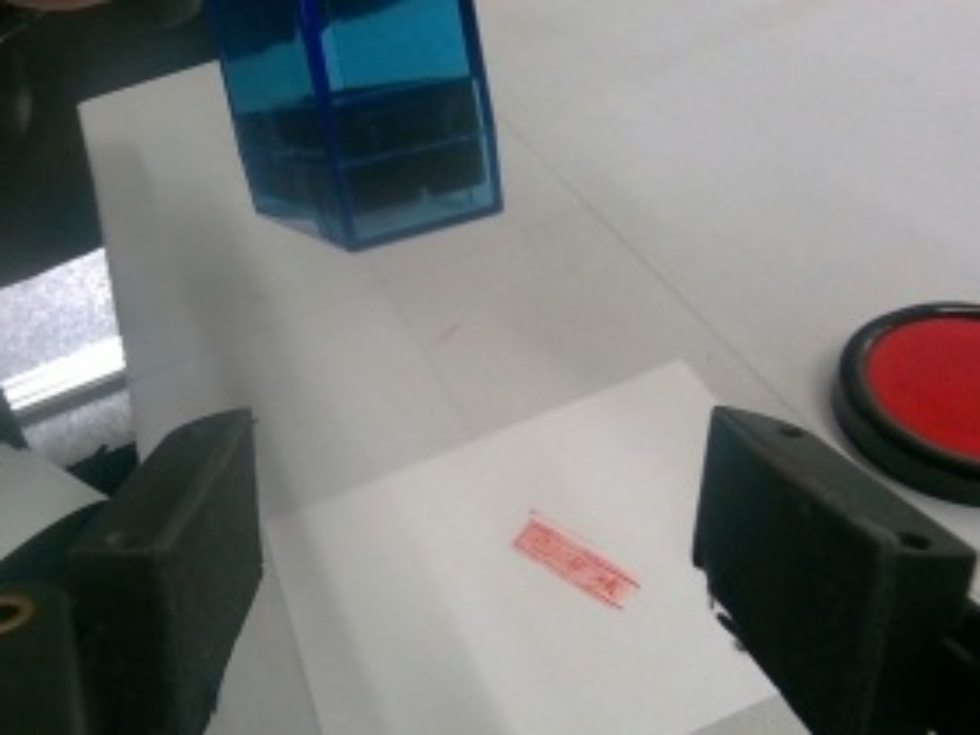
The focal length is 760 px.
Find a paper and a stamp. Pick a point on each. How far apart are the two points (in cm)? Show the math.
Paper: at (498, 684), depth ≈ 19.5 cm
Stamp: at (544, 544), depth ≈ 21.9 cm
Difference across the image ≈ 3.6 cm
Depth difference = 21.9 - 19.5 = 2.4 cm
Total distance = √(difference across the image² + depth difference²) = √(3.6² + 2.4²) = 4.3 cm
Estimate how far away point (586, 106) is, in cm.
36.3
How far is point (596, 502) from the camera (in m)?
0.225
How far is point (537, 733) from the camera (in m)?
0.186
